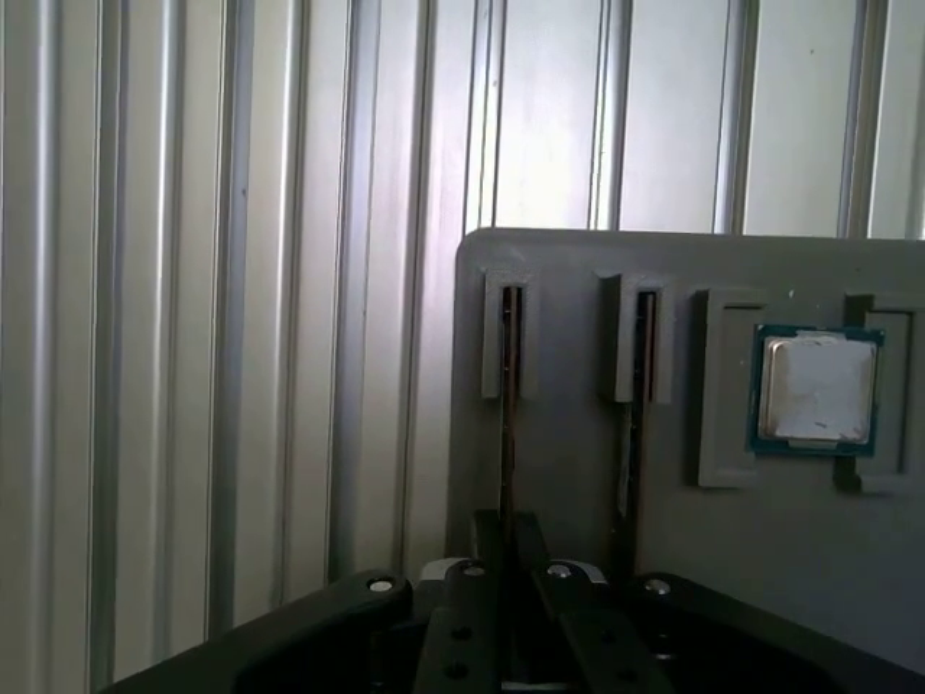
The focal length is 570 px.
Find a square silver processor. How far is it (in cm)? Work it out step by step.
Pixel: (817, 376)
Edge pixels: (760, 383), (873, 392)
Apparent span = sqrt((873 - 760)^2 + (392 - 383)^2) = 113 px
Actual span: about 3.3 cm
Depth = focal length * actual span / apparent span = 570 * 3.3 / 113 = 16.6 cm
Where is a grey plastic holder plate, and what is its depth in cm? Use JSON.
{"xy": [814, 538], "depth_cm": 17.6}
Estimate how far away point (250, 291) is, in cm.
18.3
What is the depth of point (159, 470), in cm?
18.7
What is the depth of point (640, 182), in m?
0.18
